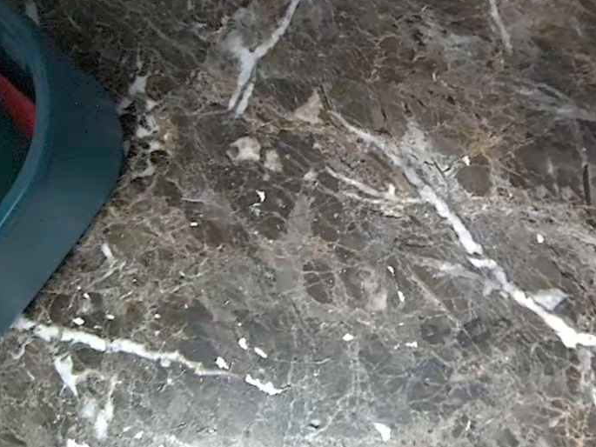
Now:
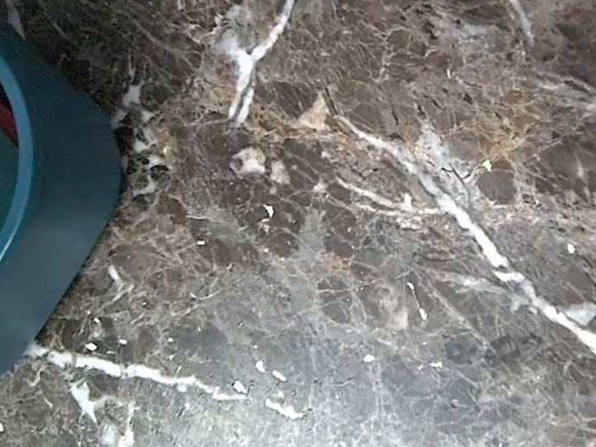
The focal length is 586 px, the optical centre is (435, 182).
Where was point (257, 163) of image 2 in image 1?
[252, 152]
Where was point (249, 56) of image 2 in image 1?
[251, 54]
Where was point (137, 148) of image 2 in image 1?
[139, 134]
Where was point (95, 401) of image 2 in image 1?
[77, 374]
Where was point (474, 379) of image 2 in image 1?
[446, 359]
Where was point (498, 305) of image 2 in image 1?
[472, 289]
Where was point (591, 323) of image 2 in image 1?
[556, 307]
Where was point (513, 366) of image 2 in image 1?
[484, 347]
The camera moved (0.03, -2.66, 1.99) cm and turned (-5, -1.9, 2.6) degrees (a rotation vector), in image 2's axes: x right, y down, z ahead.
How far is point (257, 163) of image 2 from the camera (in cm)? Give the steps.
Match in image 1: (252, 152)
Lens distortion: small
Corrected for the turn = (252, 152) rotated by (5, 1.9, -2.6) degrees = (269, 109)
Disparity in y = 109 - 163 = -54 px
Pixels from centre = 109 - 182 = -73 px
Depth = (focal length × move down - pixels from centre × move ahead) / disparity = (586 × (-2.66) - (-73) × 1.99) / (-54) = (-1558.76 - (-145.27)) / (-54) = -1413.49 / (-54) = 26.2 cm
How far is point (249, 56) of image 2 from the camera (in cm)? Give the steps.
Match in image 1: (251, 54)
Lens distortion: small, but non-square pixels can throw off triangulation
Depth by eye ≈ 26.6 cm
